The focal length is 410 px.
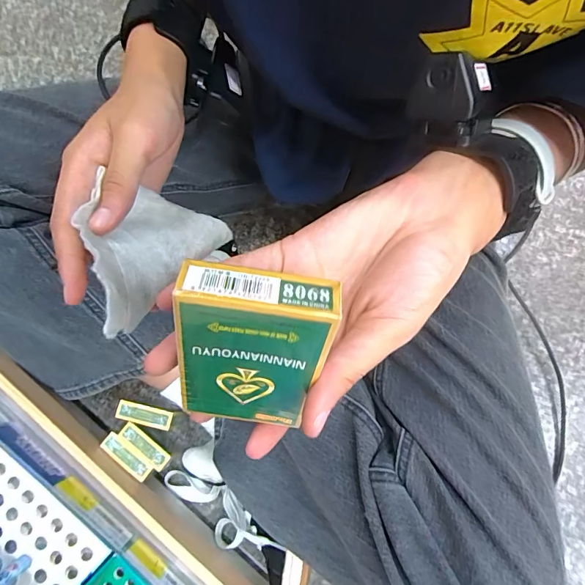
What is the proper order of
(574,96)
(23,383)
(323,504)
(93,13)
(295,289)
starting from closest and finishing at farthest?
(295,289) < (574,96) < (323,504) < (23,383) < (93,13)

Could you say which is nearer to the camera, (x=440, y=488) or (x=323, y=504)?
(x=440, y=488)

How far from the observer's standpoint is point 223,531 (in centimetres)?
48.2

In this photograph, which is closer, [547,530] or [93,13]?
[547,530]

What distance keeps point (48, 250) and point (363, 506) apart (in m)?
0.34

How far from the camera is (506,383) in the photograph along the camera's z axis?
333mm

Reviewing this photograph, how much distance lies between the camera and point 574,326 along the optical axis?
1.746ft

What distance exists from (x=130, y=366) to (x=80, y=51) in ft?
1.66

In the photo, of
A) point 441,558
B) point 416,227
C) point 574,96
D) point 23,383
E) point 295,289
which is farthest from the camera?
point 23,383

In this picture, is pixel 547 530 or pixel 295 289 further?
pixel 547 530

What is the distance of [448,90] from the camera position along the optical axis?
0.20 metres

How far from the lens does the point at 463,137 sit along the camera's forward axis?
216mm

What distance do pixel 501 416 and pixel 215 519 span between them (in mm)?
346

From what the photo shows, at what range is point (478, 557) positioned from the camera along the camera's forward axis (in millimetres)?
270

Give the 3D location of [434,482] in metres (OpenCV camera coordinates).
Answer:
(0.102, 0.136, 0.295)

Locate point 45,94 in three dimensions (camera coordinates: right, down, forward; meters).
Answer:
(-0.227, -0.182, 0.378)

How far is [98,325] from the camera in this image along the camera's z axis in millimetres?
396

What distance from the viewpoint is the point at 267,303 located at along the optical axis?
14.4 centimetres

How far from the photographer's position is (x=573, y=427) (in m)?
0.50

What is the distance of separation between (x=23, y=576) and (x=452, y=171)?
437 millimetres

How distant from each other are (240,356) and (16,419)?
0.34 m

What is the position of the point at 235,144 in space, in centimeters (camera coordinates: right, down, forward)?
(-6.1, -15.7, 43.9)

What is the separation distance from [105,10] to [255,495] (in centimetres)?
71.9
